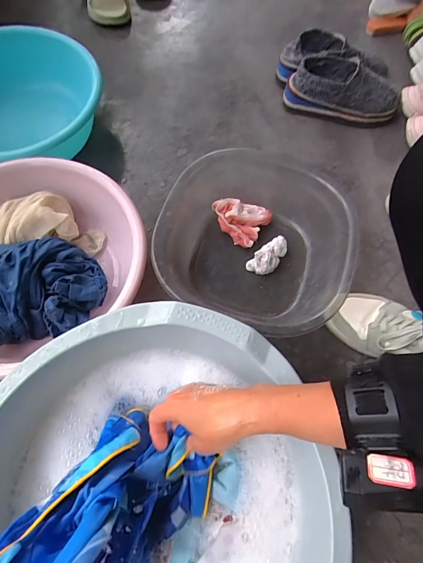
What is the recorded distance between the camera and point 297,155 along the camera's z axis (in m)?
0.706

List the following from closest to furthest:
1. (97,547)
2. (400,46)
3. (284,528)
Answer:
(97,547) < (284,528) < (400,46)

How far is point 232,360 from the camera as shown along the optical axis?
16.91 inches

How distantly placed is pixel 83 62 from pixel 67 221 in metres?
0.316

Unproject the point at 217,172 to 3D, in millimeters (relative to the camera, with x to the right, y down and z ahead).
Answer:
(11, -190, 586)

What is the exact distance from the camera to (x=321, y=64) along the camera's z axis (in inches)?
27.71

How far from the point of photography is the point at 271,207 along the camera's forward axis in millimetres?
655

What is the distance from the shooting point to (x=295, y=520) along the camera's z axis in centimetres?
37.3

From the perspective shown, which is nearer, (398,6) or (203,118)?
(203,118)

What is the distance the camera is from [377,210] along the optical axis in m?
0.647

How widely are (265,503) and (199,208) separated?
0.474 meters

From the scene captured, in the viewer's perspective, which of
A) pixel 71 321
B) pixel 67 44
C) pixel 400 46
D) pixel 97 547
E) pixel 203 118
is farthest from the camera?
pixel 400 46

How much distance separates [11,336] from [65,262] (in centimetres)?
13.2

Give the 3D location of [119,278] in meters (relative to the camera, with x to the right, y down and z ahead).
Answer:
(-0.162, -0.005, 0.591)

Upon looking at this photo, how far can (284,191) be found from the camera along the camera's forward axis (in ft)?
2.114

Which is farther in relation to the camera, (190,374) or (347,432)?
(190,374)

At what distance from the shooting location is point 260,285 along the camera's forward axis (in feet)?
1.909

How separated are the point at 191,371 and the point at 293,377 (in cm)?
14.3

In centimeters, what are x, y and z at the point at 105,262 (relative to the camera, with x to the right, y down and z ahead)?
(-18.7, -3.4, 59.8)

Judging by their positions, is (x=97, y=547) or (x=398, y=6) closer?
(x=97, y=547)

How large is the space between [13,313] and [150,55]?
2.223 feet

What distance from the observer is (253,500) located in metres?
0.380

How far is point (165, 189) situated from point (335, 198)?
311mm
